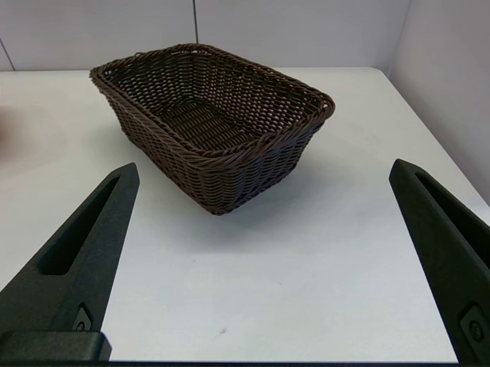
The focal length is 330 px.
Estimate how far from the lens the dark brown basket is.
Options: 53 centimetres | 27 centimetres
53 centimetres
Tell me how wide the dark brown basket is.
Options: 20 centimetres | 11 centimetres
20 centimetres
